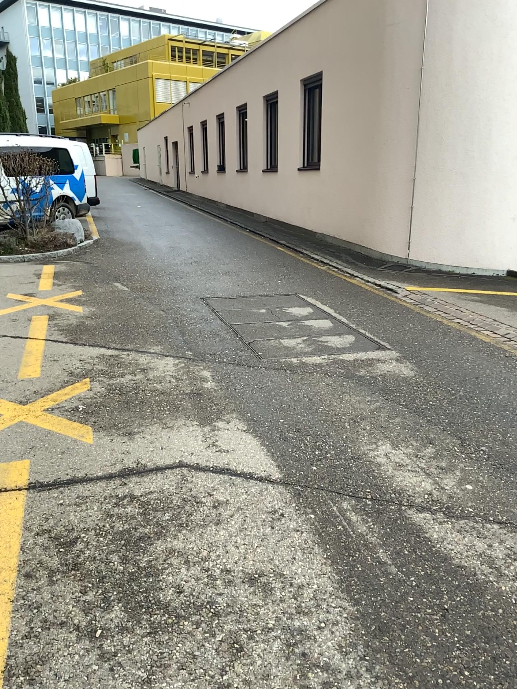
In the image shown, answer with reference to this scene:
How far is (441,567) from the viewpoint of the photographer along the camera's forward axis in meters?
2.27

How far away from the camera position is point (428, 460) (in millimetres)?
3092

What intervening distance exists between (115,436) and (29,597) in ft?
4.10

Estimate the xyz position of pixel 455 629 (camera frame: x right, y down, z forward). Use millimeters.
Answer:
(680, 1007, 1971)

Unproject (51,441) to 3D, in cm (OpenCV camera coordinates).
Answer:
(-114, 58, 316)

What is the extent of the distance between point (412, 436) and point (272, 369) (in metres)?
1.33

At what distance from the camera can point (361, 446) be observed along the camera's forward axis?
10.5 feet

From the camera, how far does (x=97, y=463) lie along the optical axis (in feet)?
9.73

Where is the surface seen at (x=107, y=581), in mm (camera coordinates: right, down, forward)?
(-558, 912, 2139)

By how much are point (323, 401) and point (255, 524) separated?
4.74ft

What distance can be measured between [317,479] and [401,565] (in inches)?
26.9

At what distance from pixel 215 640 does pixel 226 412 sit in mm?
1784

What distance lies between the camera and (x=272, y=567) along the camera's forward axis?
2.23 metres

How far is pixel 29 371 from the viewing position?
4051mm

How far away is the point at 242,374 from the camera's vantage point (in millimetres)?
4238

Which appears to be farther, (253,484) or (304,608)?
(253,484)

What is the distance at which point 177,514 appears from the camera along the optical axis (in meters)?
2.56

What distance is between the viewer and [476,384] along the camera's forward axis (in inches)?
164

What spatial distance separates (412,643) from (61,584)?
1.26 m
